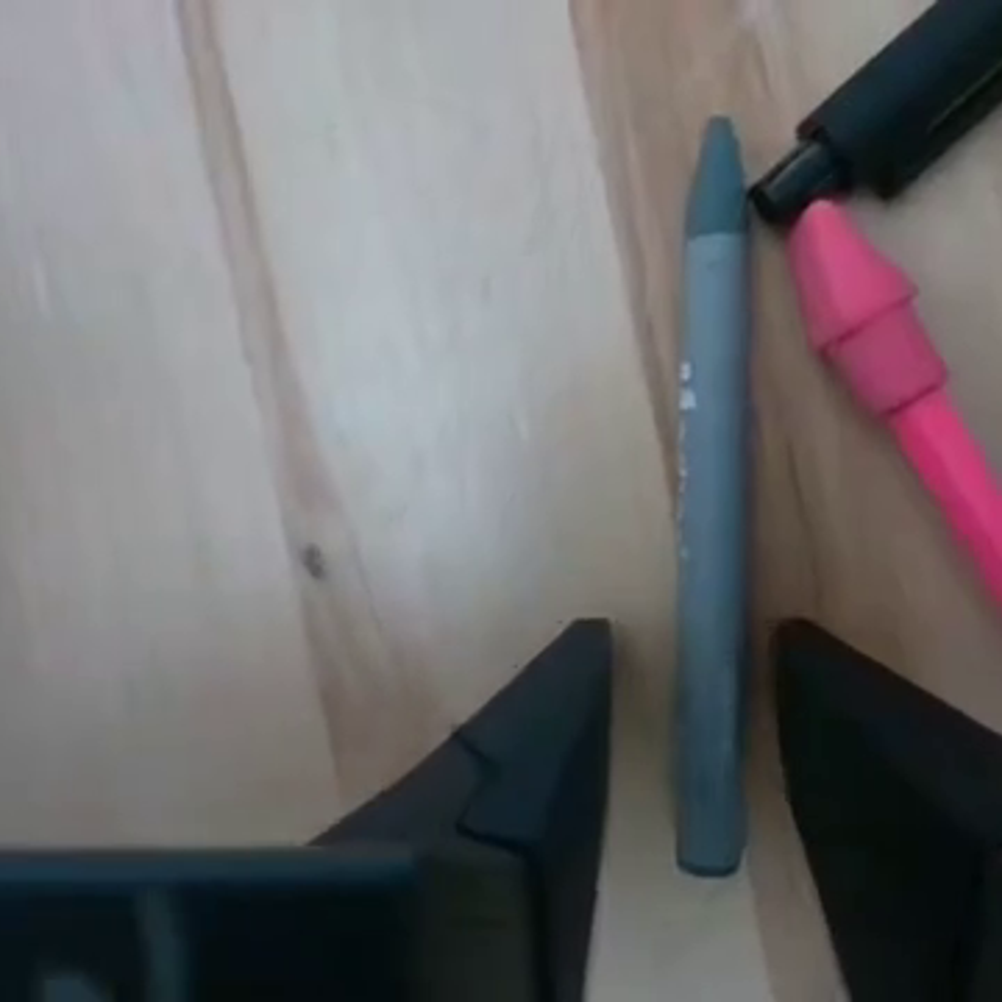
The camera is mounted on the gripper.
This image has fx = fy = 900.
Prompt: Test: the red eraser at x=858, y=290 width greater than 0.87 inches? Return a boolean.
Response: False

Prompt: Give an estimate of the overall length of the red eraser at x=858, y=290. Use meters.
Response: 0.021 meters

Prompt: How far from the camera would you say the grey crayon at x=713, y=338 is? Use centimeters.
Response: 9.1 centimeters

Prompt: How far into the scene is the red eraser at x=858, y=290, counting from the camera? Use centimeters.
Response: 9.0 centimeters

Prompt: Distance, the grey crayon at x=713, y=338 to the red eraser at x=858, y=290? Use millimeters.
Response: 15 millimeters

